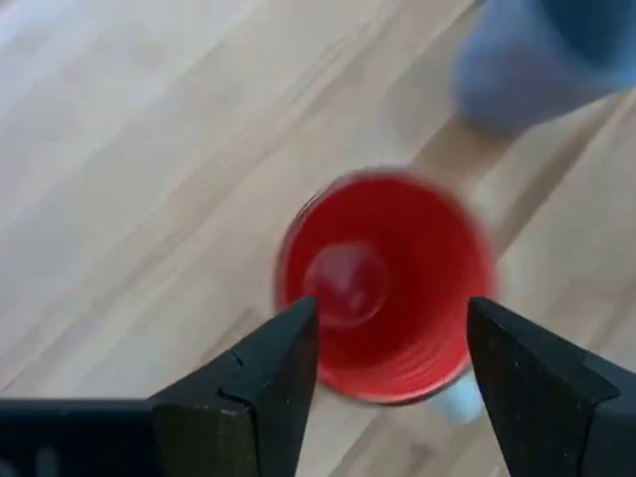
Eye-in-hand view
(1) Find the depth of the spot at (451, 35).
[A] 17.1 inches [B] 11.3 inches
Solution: B
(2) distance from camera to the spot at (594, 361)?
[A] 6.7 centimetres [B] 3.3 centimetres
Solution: A
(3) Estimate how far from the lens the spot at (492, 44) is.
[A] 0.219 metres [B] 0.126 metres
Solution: A
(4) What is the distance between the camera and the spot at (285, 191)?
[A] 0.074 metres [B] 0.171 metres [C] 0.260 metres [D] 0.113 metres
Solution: C
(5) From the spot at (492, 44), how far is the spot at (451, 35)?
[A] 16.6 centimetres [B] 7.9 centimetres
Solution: B
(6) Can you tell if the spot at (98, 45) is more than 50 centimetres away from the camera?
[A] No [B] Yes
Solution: A
